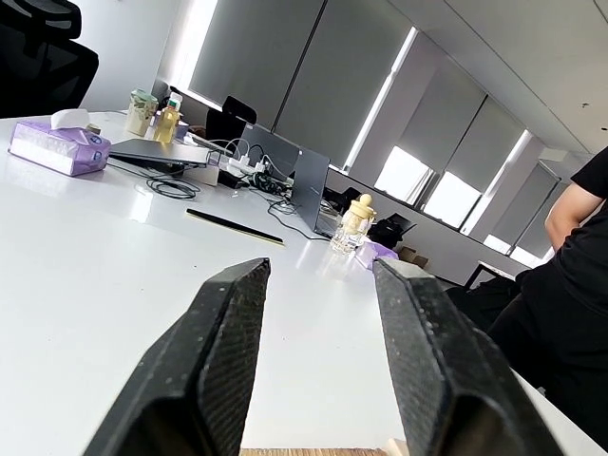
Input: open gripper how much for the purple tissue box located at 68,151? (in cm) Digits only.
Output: 7.2
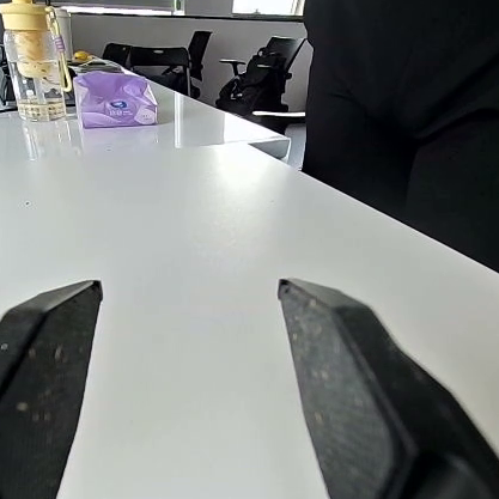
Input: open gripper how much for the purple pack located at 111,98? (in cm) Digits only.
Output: 8.2
